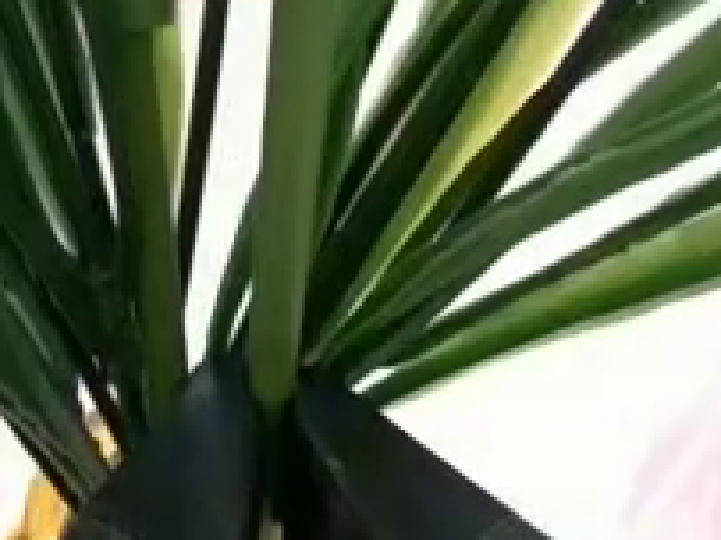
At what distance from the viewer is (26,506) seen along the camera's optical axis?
9.86 inches

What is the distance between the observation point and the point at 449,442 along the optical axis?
29.4cm

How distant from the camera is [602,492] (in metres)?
0.288

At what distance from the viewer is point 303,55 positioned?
9.4cm

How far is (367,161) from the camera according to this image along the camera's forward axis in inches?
4.34

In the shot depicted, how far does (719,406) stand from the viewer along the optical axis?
31.3 centimetres

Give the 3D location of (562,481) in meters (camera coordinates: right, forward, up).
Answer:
(0.046, 0.289, -0.050)

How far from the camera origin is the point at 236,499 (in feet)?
0.257

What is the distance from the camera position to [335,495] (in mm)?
82

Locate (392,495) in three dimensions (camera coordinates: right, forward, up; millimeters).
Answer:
(2, 80, -15)

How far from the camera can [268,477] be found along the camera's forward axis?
0.093 m

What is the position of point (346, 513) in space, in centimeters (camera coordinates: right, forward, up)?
(-0.1, 7.9, -1.6)
